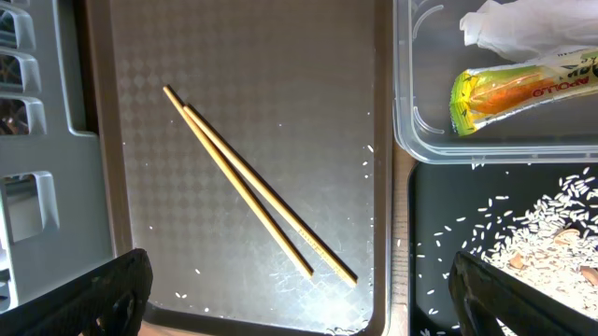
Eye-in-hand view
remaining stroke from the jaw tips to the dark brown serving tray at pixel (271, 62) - 8.8 inches.
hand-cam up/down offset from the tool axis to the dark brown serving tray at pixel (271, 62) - 1.7 inches up.
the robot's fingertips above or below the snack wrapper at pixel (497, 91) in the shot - Below.
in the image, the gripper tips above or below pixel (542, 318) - Above.
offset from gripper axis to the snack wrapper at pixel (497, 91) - 5.7 inches to the right, 1.2 inches up.
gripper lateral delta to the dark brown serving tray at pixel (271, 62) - 1.0 inches to the left.
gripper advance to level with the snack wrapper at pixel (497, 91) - 5.9 inches.
